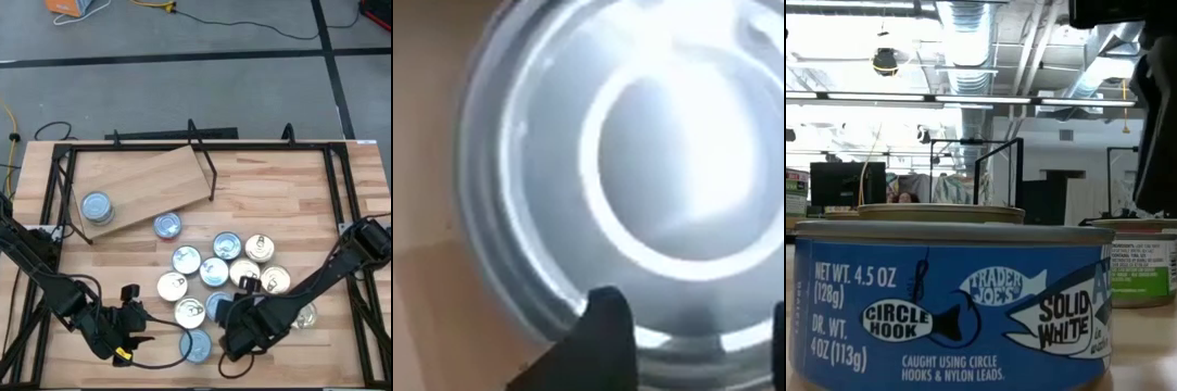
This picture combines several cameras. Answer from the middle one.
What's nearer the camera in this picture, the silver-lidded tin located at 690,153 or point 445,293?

The silver-lidded tin located at 690,153.

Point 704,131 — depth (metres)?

0.13 metres.

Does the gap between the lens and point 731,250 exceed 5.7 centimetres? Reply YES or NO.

YES.

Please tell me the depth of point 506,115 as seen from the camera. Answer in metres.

0.12 metres.

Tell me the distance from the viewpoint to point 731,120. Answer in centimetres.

13 centimetres.

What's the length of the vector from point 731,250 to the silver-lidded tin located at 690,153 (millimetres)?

18 millimetres.

